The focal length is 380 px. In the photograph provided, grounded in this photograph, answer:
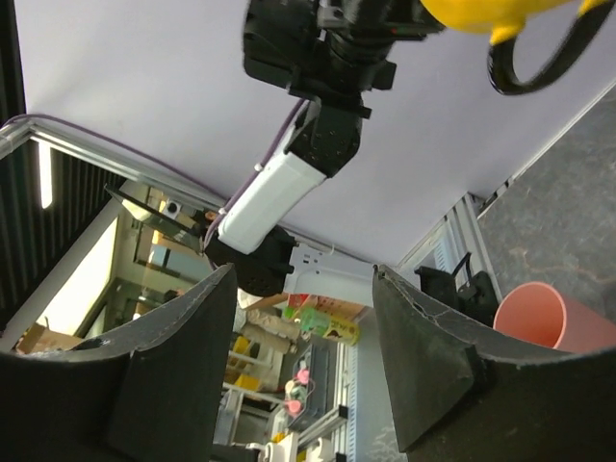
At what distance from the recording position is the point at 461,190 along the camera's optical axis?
798 millimetres

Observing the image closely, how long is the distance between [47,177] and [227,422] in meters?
2.661

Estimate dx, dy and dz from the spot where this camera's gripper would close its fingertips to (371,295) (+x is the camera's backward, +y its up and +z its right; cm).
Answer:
(-39.4, -7.4, 9.3)

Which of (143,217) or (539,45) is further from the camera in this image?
(143,217)

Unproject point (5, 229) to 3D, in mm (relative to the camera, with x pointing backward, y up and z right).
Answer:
(-2906, 21, -2366)

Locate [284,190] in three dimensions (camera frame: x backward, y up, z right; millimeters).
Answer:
(-420, 47, -26)

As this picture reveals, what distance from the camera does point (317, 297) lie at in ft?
3.358

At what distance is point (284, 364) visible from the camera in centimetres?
439.0

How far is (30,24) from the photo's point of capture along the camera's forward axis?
0.662 metres

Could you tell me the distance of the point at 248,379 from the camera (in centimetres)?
432.0

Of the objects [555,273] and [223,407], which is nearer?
[555,273]

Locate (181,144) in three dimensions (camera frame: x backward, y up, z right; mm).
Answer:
(-797, 186, -269)

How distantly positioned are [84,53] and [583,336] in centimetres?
86.2

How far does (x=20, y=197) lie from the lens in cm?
293.1

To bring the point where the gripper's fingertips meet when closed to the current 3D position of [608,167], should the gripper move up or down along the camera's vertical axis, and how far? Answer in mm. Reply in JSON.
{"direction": "up", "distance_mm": 104}

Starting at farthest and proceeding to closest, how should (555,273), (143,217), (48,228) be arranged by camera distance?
(48,228), (143,217), (555,273)

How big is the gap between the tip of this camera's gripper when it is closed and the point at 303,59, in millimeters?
228

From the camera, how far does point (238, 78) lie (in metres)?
0.680

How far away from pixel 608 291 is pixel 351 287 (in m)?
0.311

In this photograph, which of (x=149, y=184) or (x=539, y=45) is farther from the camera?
(x=149, y=184)

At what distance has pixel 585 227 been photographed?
1.653ft

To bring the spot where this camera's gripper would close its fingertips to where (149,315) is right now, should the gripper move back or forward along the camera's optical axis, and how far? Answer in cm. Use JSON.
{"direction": "back", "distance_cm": 5.6}

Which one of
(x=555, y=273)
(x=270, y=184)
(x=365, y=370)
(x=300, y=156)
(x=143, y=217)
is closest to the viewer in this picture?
(x=300, y=156)

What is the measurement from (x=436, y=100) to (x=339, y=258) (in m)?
0.354

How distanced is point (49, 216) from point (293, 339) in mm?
2683

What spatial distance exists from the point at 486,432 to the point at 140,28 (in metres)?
0.768

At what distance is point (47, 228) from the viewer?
3.495m
